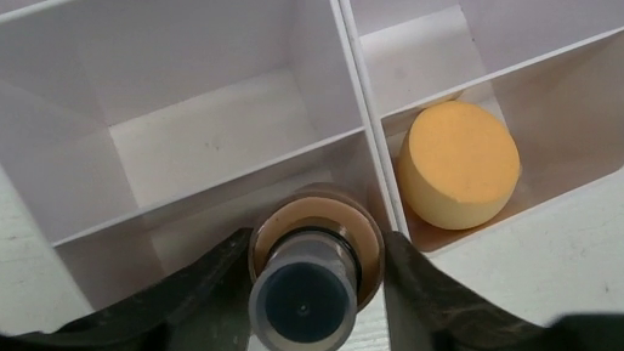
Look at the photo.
Without any mirroring error, which side of the gripper does the tan-orange sponge show up on in the camera image, left or right?
(A) left
(B) right

(B)

Someone meant to say 'the right one' of the dark grey cap near 305,298 and the tan-orange sponge, as the camera sees them, but said 'the left one' by mistake. Which did they intend, the dark grey cap near 305,298 or the tan-orange sponge?
(A) the tan-orange sponge
(B) the dark grey cap

(A)

Would the tan-orange sponge have a bigger row number than the dark grey cap near 305,298 in an image array where row 0 is the top?
(A) no
(B) yes

(A)

Plotting raw top-origin pixel (x, y) centers on a standard y-up chart, which point sits nearer the chart's bottom, the tan-orange sponge or the dark grey cap near 305,298?
(A) the dark grey cap
(B) the tan-orange sponge

(B)

